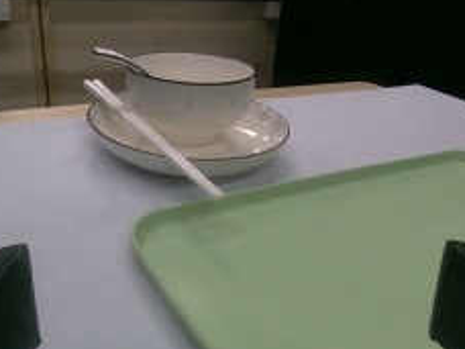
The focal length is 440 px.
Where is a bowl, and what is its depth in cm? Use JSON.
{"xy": [190, 98], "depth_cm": 34.6}
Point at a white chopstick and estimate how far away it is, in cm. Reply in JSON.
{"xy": [149, 131], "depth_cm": 34.9}
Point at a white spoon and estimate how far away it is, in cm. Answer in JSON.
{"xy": [105, 54], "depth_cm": 34.9}
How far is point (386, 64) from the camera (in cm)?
117.7
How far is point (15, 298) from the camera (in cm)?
8.6
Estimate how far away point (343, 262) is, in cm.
27.7
